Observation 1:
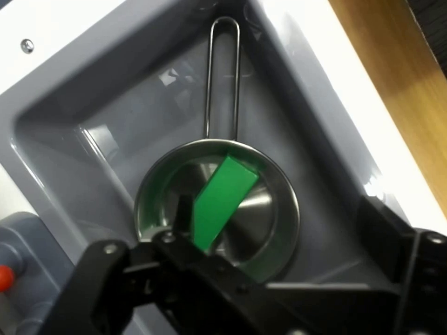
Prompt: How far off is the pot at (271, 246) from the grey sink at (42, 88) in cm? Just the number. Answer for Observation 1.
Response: 18.8

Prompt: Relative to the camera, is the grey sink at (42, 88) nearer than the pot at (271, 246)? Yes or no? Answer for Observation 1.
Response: yes

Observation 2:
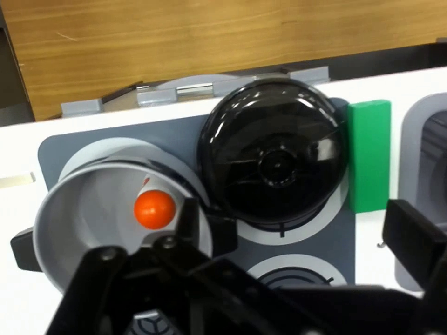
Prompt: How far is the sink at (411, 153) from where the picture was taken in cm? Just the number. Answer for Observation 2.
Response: 28.1

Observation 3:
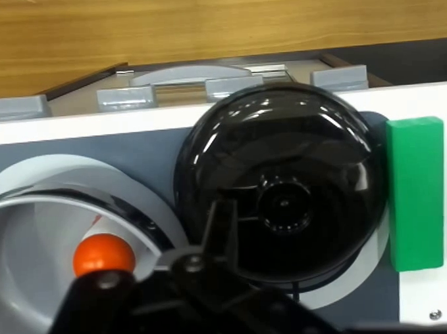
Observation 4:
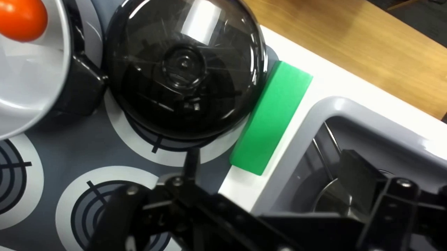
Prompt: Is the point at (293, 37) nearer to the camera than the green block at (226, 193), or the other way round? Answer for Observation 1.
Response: point at (293, 37)

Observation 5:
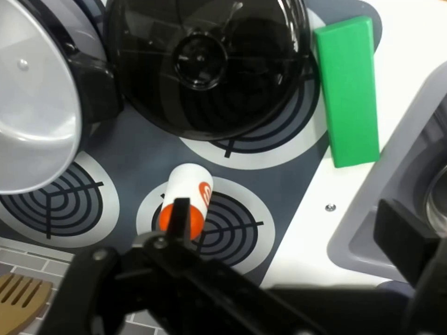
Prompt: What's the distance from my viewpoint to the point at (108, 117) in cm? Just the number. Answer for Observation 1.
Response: 26.5

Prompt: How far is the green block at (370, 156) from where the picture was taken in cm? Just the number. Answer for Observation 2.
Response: 26.6

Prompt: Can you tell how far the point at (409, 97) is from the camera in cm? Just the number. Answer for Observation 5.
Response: 21.8

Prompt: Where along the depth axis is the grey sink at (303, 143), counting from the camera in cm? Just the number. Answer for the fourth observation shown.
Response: 22.0

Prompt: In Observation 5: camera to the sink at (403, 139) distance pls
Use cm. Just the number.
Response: 23.2

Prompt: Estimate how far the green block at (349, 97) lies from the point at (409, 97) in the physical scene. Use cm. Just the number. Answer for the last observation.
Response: 4.6

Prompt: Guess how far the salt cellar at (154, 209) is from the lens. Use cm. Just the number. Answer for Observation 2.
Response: 23.8

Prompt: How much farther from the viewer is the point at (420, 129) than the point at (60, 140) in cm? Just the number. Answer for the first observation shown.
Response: 44.4

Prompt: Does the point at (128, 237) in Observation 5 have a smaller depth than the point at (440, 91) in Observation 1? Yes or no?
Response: yes

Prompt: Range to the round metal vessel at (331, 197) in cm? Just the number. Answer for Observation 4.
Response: 30.5

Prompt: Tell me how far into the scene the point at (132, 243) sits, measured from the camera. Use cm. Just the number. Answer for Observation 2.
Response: 30.9

